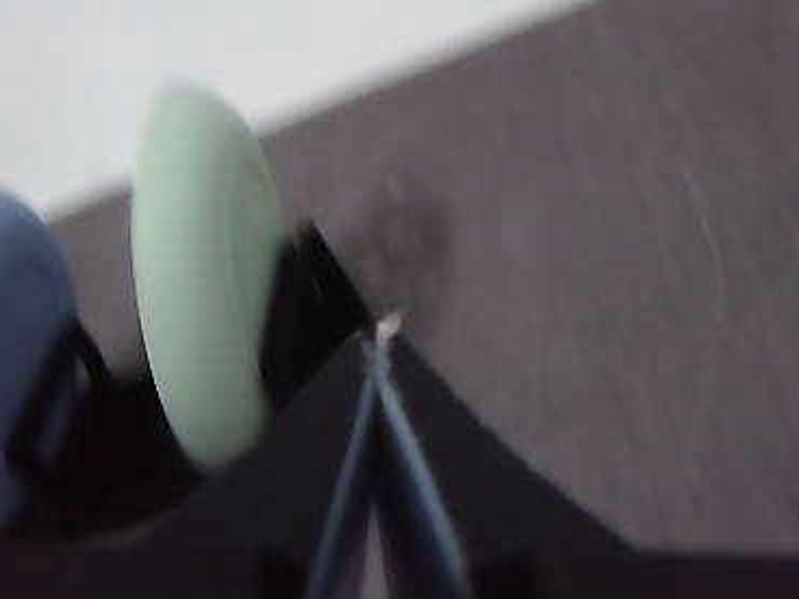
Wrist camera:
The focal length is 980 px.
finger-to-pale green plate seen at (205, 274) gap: 0.287 meters
